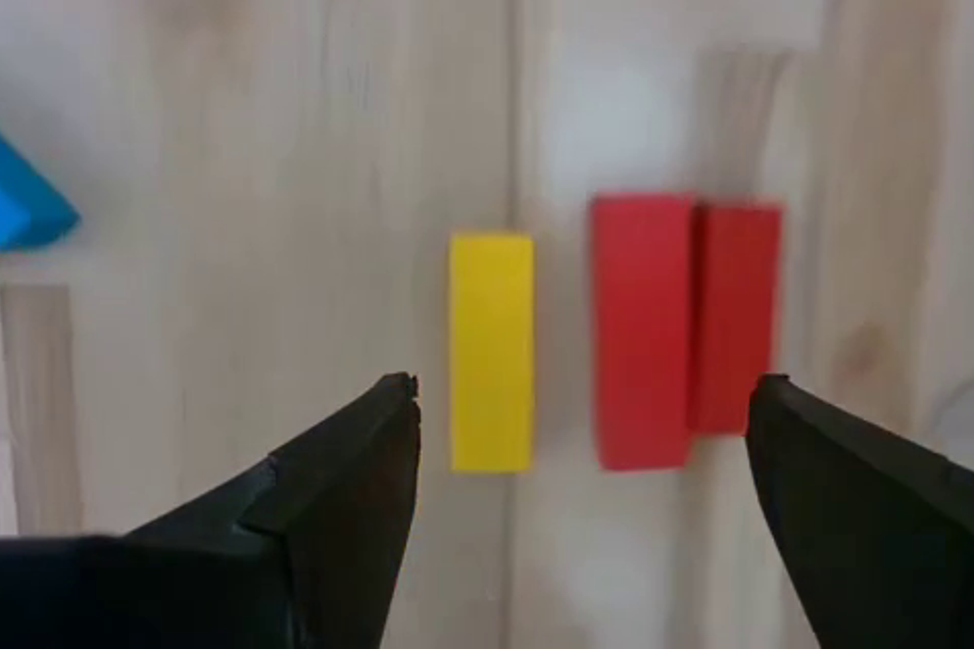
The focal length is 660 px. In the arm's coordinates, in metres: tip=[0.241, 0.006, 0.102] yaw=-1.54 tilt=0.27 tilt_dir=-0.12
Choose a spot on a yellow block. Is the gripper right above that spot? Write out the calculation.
Yellow block: pixel (491, 260)
Where the gripper would land: (544, 318)
Error right in the picture ~ -0.017 m
Error up in the picture ~ 0.021 m
Picture right, in the arm's axes = (cos(yaw), sin(yaw)) = (cos(-1.54), sin(-1.54)) = (0.031, -1.000)
Picture up, in the arm's axes = (-sin(yaw), cos(yaw)) = (1.000, 0.031)
Move = error right * picture right + error up * picture up = -0.017 * (0.031, -1.000) + 0.021 * (1.000, 0.031) = (0.020, 0.018) m
New position = tip + move = (0.241, 0.006) + (0.020, 0.018) = (0.261, 0.024) m
Distance to move = sqrt(0.020**2 + 0.018**2) = 0.027 m
Lined up (within 0.02 m)? 0.027 >= 0.02, so no
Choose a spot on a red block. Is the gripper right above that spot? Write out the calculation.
Red block: pixel (640, 229)
Where the gripper would land: (544, 318)
Error right in the picture ~ 0.029 m
Error up in the picture ~ 0.029 m
Picture right, in the arm's axes = (cos(yaw), sin(yaw)) = (cos(-1.54), sin(-1.54)) = (0.031, -1.000)
Picture up, in the arm's axes = (-sin(yaw), cos(yaw)) = (1.000, 0.031)
Move = error right * picture right + error up * picture up = 0.029 * (0.031, -1.000) + 0.029 * (1.000, 0.031) = (0.030, -0.028) m
New position = tip + move = (0.241, 0.006) + (0.030, -0.028) = (0.271, -0.022) m
Distance to move = sqrt(0.030**2 + (-0.028)**2) = 0.041 m
Lined up (within 0.02 m)? 0.041 >= 0.02, so no
